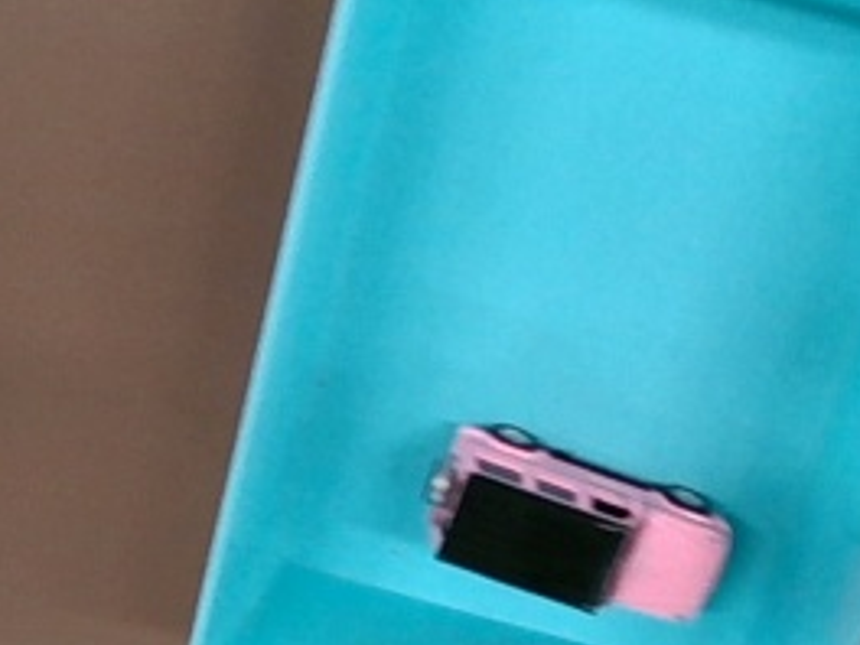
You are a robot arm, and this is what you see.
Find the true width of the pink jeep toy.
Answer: 5.6 cm.
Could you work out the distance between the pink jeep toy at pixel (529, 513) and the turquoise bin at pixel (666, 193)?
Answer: 14.0 cm.
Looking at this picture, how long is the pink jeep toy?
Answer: 12.5 cm.
